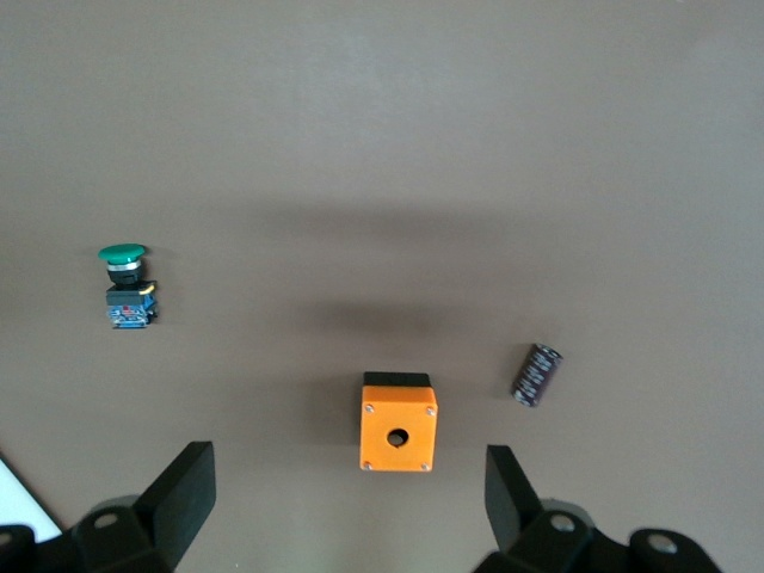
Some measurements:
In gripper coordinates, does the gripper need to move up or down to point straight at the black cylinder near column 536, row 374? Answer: You'd move down.
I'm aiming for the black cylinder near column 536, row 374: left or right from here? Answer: Right, judging by the image.
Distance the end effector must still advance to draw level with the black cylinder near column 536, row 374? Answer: The black cylinder near column 536, row 374 is 12.1 in ahead.
